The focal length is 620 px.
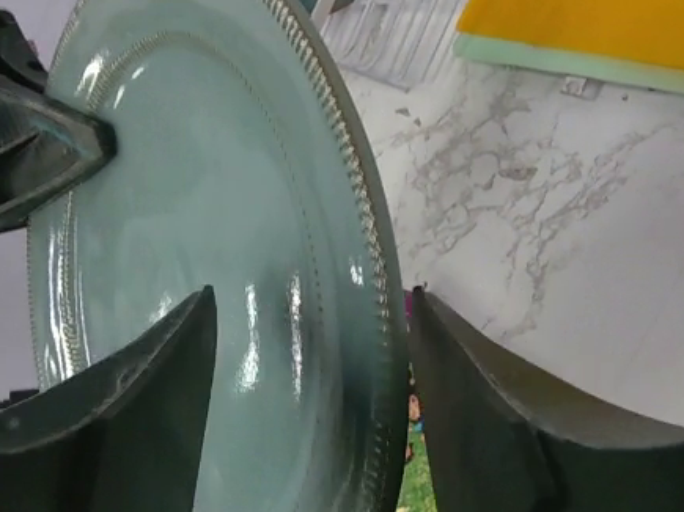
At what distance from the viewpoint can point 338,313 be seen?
0.131 metres

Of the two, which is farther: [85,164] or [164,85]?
[85,164]

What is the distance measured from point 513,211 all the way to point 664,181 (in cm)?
8.5

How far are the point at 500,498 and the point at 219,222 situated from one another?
120 mm

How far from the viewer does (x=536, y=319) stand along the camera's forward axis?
335mm

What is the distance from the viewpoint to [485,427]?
3.17 inches

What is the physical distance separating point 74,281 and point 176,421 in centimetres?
17.1

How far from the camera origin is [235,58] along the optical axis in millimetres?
151

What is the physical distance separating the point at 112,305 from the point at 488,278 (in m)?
0.219

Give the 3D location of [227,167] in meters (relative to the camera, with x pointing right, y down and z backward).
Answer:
(-0.032, -0.025, -0.168)

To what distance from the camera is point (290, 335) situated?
0.152m

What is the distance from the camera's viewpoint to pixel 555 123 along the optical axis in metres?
0.357

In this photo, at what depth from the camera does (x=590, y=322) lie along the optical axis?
31.2 cm

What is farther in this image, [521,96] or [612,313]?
[521,96]

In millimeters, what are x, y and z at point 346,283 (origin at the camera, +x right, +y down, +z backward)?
(1, 5, -127)

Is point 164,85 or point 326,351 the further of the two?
point 164,85

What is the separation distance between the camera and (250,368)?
0.543 feet
